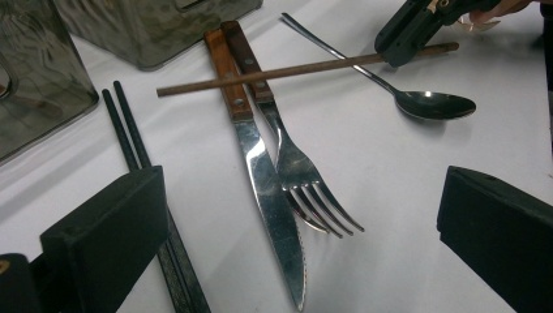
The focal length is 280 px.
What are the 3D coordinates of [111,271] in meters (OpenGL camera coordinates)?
(-0.036, -0.025, -0.062)

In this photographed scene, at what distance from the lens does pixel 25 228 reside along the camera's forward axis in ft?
0.415

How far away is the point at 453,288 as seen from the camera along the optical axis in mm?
128

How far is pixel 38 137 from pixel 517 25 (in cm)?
44.8

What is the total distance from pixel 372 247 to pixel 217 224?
0.248 ft

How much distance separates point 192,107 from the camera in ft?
0.603

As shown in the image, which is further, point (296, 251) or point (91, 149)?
point (91, 149)

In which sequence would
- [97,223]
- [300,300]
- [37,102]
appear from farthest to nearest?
[37,102] → [300,300] → [97,223]

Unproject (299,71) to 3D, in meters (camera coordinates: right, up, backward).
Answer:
(0.016, 0.060, -0.200)

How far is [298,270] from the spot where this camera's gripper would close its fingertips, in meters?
0.043

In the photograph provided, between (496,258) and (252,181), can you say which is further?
(252,181)

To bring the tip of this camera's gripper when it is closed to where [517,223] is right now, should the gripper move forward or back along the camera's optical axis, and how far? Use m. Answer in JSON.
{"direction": "back", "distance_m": 0.052}

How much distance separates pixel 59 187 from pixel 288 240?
0.384 ft

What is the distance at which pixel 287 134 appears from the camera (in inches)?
6.74

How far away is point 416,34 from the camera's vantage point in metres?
0.199

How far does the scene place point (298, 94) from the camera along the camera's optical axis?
202mm

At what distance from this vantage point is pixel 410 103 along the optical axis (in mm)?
197

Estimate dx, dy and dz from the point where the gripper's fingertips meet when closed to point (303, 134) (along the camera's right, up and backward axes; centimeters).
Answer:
(0.7, 2.1, -6.4)

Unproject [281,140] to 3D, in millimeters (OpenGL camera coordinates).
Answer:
(3, 10, -168)

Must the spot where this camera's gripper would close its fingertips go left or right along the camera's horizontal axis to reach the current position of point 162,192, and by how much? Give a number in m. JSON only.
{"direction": "left", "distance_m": 0.042}

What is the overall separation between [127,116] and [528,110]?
289mm

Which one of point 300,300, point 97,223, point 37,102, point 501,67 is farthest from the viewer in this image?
point 501,67

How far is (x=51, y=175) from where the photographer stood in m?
0.144

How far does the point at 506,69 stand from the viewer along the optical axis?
0.251 m

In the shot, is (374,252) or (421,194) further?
(421,194)

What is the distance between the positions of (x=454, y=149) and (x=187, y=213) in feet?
0.553

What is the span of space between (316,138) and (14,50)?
15.5 cm
